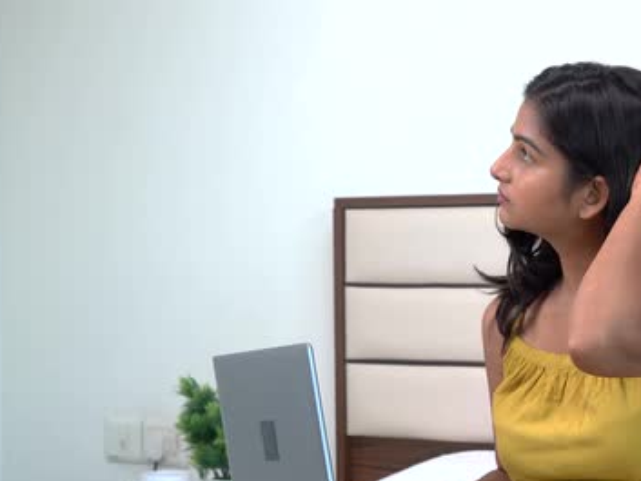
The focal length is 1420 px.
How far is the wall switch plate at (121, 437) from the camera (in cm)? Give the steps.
Endpoints: (124, 417), (124, 463)
Actual size ≈ 11.4 cm
Apparent size = 463 - 417 = 46 px
Distance = focal length × actual size / apparent size = 1420 × 11.4 / 46 = 351.9 cm
